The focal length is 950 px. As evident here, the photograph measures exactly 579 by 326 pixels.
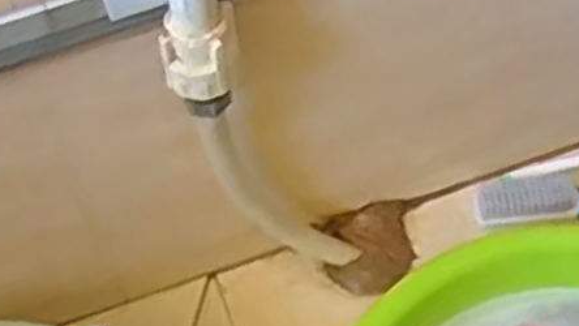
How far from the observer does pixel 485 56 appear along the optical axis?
28.38 inches

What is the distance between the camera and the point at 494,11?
2.241ft

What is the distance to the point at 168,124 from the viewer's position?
2.055 feet

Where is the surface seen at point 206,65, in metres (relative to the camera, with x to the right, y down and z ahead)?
(-0.046, -0.054, 0.526)

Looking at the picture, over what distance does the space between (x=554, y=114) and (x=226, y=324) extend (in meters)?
0.323

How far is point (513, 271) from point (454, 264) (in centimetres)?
4.0

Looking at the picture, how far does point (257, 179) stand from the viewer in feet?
2.201

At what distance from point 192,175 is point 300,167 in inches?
3.70

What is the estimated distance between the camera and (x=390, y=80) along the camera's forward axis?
2.280ft

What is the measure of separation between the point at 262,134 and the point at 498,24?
19.4 centimetres

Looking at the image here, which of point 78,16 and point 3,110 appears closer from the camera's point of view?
point 78,16

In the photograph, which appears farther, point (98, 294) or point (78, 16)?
point (98, 294)

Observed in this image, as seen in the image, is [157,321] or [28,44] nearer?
[28,44]

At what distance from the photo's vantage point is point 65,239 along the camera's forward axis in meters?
0.709

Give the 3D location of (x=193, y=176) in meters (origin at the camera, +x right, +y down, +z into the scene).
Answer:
(-0.068, 0.010, 0.670)

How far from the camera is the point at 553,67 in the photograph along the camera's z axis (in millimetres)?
753

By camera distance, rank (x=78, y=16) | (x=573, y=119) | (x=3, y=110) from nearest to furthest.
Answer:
(x=78, y=16) → (x=3, y=110) → (x=573, y=119)

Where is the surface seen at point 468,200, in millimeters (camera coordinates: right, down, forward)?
(151, 31, 800)

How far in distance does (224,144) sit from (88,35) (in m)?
0.122

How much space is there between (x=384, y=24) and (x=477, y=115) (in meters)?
0.159

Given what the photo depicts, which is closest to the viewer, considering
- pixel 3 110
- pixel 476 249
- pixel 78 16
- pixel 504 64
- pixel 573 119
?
pixel 78 16

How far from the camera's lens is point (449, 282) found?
24.84 inches

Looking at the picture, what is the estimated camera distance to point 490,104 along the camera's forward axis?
2.503ft
